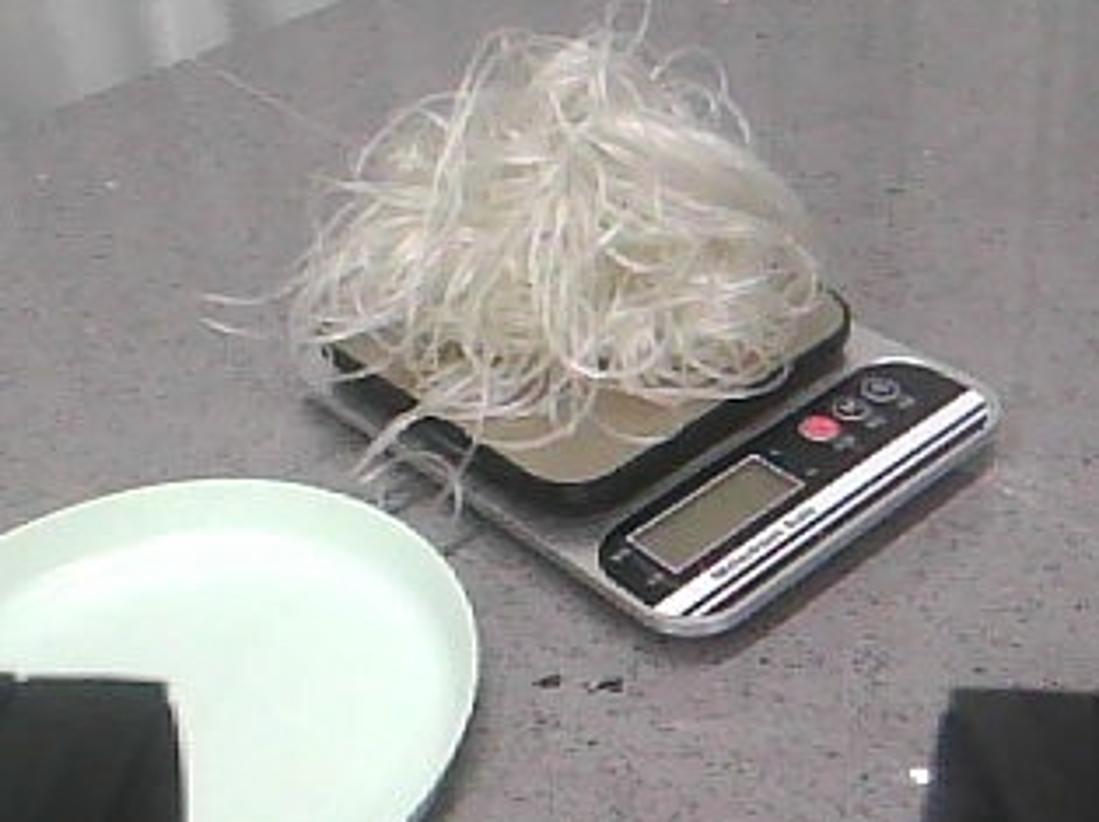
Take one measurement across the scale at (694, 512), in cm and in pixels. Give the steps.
Real span ≈ 15.3 cm
Edge pixels: (527, 541), (988, 396)
Apparent span = √((988 - 527)² + (541 - 396)²) = 483 px
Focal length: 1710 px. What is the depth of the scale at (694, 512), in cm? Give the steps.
Distance = focal length · real span / apparent span = 1710 · 15.3 / 483 = 54.2 cm
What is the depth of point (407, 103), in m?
0.808
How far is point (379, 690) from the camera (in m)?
0.472
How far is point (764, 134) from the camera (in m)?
0.746
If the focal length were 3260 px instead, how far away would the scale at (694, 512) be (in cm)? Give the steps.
Distance = focal length · real span / apparent span = 3260 · 15.3 / 483 = 103.3 cm
